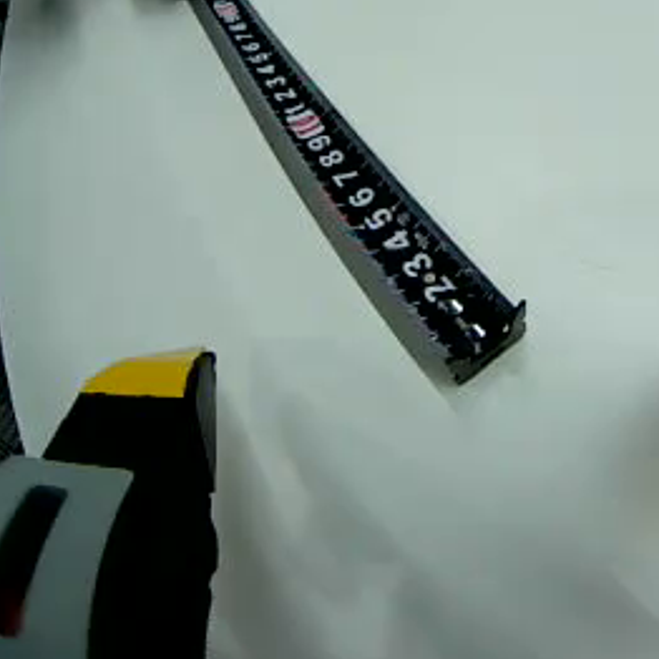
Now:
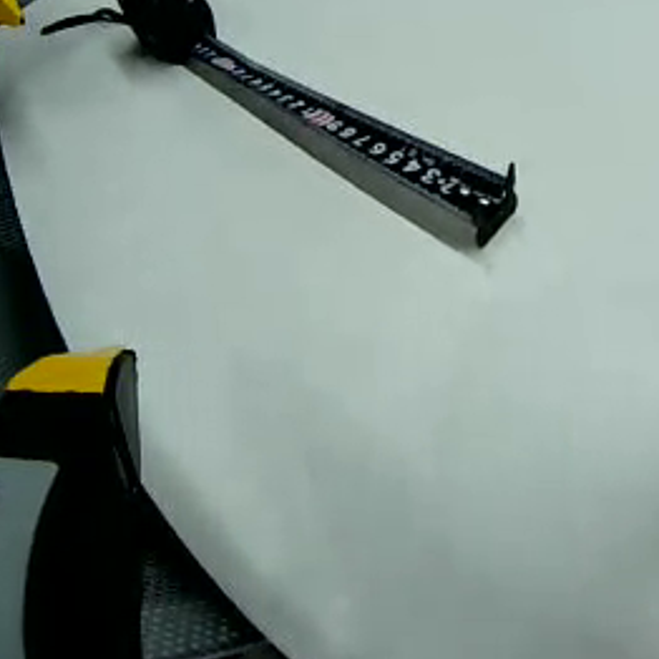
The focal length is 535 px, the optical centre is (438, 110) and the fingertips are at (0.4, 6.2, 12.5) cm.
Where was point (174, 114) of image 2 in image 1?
[166, 62]
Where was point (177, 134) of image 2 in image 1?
[157, 96]
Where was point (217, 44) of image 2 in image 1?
out of view
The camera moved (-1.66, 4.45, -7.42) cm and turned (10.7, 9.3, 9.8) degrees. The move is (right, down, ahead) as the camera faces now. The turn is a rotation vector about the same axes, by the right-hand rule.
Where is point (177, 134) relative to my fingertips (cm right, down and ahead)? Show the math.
In image 1: (157, 96)
Lens distortion: significant, but it mostly cancels in the depth
Corrected for the turn = (157, 96) rotated by (-10.7, -9.3, -9.8) degrees = (38, 263)
Disparity in x = 38 - 177 = -139 px
Pixels from centre = 38 - 438 = -400 px
Depth = (focal length * move right - pixels from centre * move ahead) / disparity = (535 * (-1.66) - (-400) * (-7.42)) / (-139) = (-888.1 - 2968) / (-139) = -3856.1 / (-139) = 27.7 cm
Right of the camera ~ -14.7 cm
Down from the camera ~ 1.4 cm
Offset = (right, down, depth) - fingertips = (-14.7, 1.4, 27.7) - (0.4, 6.2, 12.5) = (-15.1, -4.8, 15.2) cm
Between the fingers? no
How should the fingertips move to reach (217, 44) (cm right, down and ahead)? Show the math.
In image 1: out of view, so can't triangulate
Depth ~ 32.1 cm
Right of the camera ~ -14.2 cm
Down from the camera ~ -4.2 cm
Offset = (right, down, depth) - fingertips = (-14.2, -4.2, 32.1) - (0.4, 6.2, 12.5) = (-14.6, -10.4, 19.6) cm
Between the fingers? no
